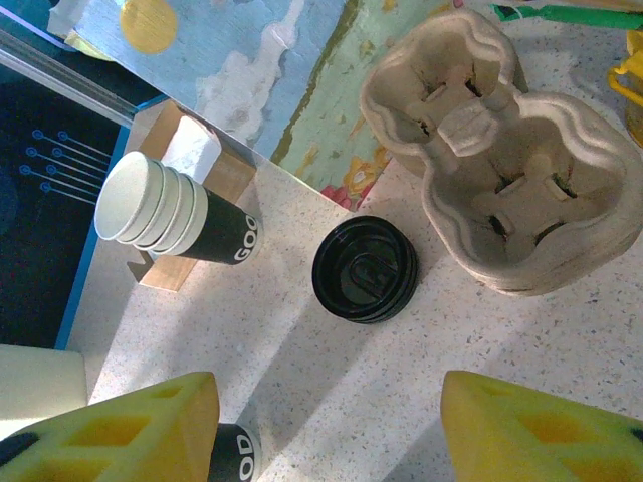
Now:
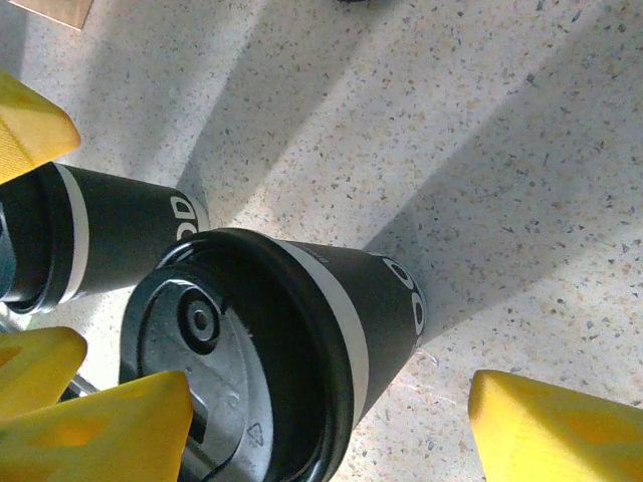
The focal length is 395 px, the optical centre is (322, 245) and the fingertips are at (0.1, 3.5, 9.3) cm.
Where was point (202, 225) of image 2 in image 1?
[257, 456]
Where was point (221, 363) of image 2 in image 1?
out of view
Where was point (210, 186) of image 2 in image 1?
[264, 423]
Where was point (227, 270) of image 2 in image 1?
out of view
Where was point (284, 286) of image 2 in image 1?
out of view
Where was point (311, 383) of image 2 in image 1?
out of view
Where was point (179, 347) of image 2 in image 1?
out of view
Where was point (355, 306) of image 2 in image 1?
out of view
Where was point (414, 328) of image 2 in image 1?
out of view
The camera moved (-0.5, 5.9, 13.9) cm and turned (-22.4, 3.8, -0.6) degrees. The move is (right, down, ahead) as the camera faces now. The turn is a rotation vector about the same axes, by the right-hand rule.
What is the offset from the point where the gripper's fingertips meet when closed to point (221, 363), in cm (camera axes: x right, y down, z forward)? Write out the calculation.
In image 1: out of view, so can't triangulate
Estimated depth ≈ 10.5 cm
Right of the camera = (x − centre x) × depth / focal length = (221 − 322) × 10.5 / 395 = -2.7 cm
Down from the camera = (y − centre y) × depth / focal length = (363 − 245) × 10.5 / 395 = 3.1 cm
Offset = (right, down, depth) − fingertips = (-2.7, 3.1, 10.5) − (0.1, 3.5, 9.3) = (-2.8, -0.4, 1.2) cm
Between the fingers? maybe
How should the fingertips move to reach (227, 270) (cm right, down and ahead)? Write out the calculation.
In image 1: out of view, so can't triangulate
Estimated depth ≈ 10.7 cm
Right of the camera = (x − centre x) × depth / focal length = (227 − 322) × 10.7 / 395 = -2.6 cm
Down from the camera = (y − centre y) × depth / focal length = (270 − 245) × 10.7 / 395 = 0.7 cm
Offset = (right, down, depth) − fingertips = (-2.6, 0.7, 10.7) − (0.1, 3.5, 9.3) = (-2.7, -2.8, 1.4) cm
Between the fingers? no
